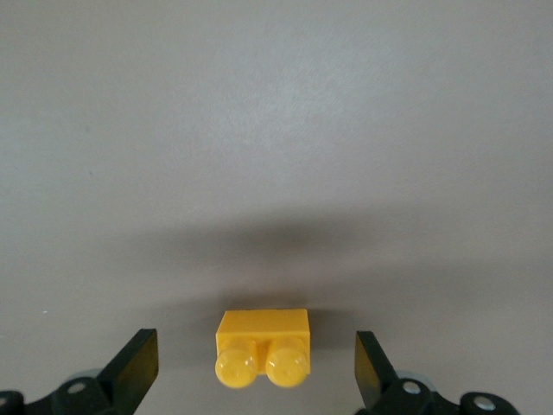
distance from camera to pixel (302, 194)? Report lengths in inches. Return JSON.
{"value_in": 9.6}

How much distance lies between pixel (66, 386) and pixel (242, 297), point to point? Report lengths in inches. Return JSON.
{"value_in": 6.1}

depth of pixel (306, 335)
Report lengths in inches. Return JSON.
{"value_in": 8.7}

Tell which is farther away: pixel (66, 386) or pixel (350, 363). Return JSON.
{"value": "pixel (350, 363)"}

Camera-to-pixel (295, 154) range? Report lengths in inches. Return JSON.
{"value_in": 9.5}

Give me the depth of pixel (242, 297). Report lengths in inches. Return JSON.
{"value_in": 10.0}

